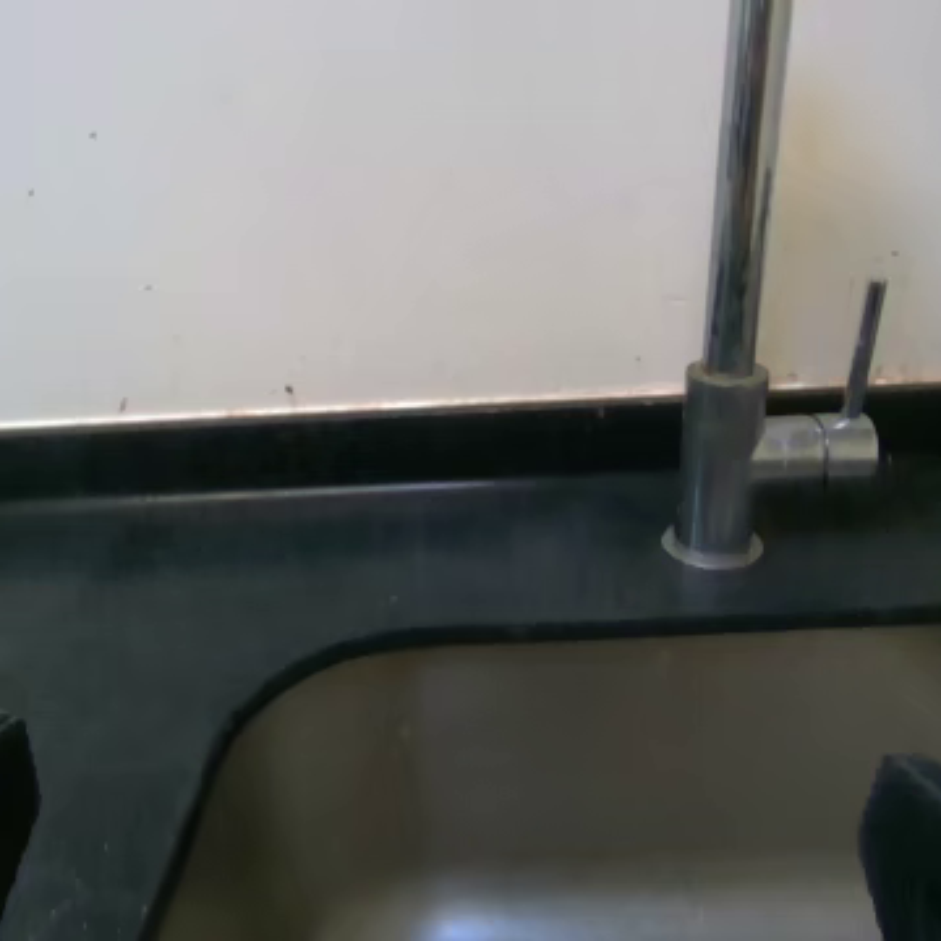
The along-axis distance from the fingertips to the sink basin at (x=599, y=788) works out to 0.23 m.
The along-axis distance from the fingertips to the tap at (x=746, y=448) works out to 0.28 m.
Seen from the wrist camera, the tap at (x=746, y=448) is offset from the fingertips by 0.13 m to the right.
Laterally, the sink basin at (x=599, y=788) lies away from the gripper tips by 0.07 m to the right.
